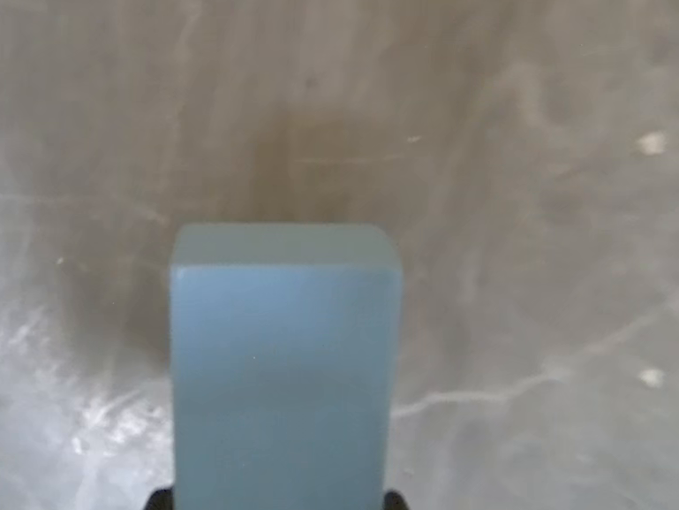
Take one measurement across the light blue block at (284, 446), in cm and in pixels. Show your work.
Real size ≈ 2.7 cm
Endpoints: (174, 446), (385, 446)
Size in the image = 385 − 174 = 211 px
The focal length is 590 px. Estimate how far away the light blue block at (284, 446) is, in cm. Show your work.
Depth = focal length × real size ÷ size in the image = 590 × 2.7 ÷ 211 = 7.5 cm
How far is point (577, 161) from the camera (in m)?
0.121
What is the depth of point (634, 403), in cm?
13.6
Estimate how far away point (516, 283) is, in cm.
12.5
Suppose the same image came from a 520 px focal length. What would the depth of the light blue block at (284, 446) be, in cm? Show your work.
Depth = focal length × real size ÷ size in the image = 520 × 2.7 ÷ 211 = 6.7 cm
